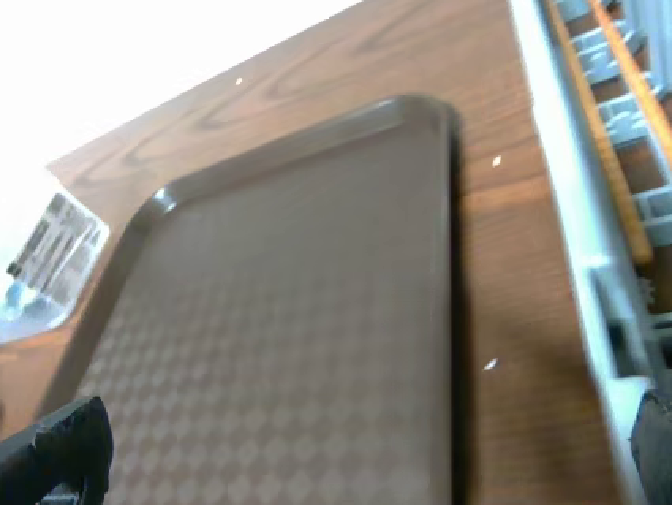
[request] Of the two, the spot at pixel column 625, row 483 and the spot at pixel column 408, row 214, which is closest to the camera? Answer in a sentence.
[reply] Out of the spot at pixel column 625, row 483 and the spot at pixel column 408, row 214, closest to the camera is the spot at pixel column 625, row 483.
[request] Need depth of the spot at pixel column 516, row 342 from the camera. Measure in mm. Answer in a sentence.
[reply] Looking through the camera, the spot at pixel column 516, row 342 is about 225 millimetres away.
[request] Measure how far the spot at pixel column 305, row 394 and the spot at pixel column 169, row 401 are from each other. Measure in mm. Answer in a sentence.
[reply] The straight-line distance between the spot at pixel column 305, row 394 and the spot at pixel column 169, row 401 is 101 millimetres.
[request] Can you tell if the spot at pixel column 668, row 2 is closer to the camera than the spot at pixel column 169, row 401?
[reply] yes
